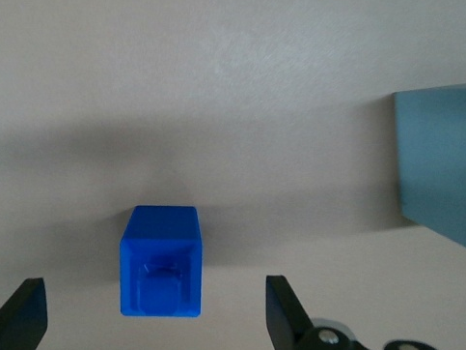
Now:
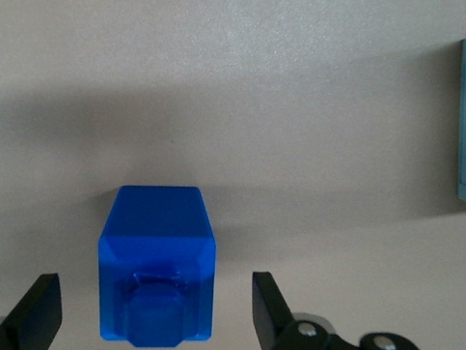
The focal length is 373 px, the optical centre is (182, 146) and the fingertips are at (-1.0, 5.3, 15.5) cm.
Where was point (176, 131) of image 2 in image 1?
[177, 164]
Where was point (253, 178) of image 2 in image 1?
[237, 199]
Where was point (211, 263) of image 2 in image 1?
[199, 258]
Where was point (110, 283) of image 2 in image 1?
[128, 271]
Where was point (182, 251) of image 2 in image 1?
[179, 249]
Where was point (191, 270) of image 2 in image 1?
[184, 262]
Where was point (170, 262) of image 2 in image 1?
[170, 257]
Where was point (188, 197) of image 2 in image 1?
[186, 214]
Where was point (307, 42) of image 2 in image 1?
[275, 95]
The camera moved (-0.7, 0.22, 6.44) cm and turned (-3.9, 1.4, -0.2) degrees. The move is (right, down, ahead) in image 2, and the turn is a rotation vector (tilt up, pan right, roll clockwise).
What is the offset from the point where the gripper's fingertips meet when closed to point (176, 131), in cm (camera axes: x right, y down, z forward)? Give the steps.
In image 1: (177, 164)
Lens distortion: small
With the camera's turn undone = (177, 164) rotated by (3.9, -1.4, 0.2) degrees = (168, 139)
Parallax in x = 168 − 176 = -8 px, too small to triangulate
Depth ≈ 20.6 cm
Right of the camera = (x − centre x) × depth / focal length = (176 − 182) × 20.6 / 373 = -0.3 cm
Down from the camera = (y − centre y) × depth / focal length = (131 − 146) × 20.6 / 373 = -0.8 cm
Offset = (right, down, depth) − fingertips = (-0.3, -0.8, 20.6) − (-1.0, 5.3, 15.5) = (0.7, -6.1, 5.1) cm
Would the fingertips close on that exact spot? no
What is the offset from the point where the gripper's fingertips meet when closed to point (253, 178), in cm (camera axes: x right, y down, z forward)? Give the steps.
In image 1: (237, 199)
Lens distortion: small
With the camera's turn undone = (237, 199) rotated by (3.9, -1.4, 0.2) degrees = (227, 173)
Parallax in x = 227 − 253 = -26 px
Pixels from centre = 227 − 182 = 45 px
Depth = (focal length × move right − pixels from centre × move ahead) / parallax = (373 × (-0.7) − 45 × 6.44) / (-26) = (-261.1 − 289.8) / (-26) = -550.9 / (-26) = 21.2 cm
Right of the camera = (x − centre x) × depth / focal length = (253 − 182) × 21.2 / 373 = 4.0 cm
Down from the camera = (y − centre y) × depth / focal length = (178 − 146) × 21.2 / 373 = 1.8 cm
Offset = (right, down, depth) − fingertips = (4.0, 1.8, 21.2) − (-1.0, 5.3, 15.5) = (5.0, -3.5, 5.7) cm
Would the fingertips close on that exact spot? no
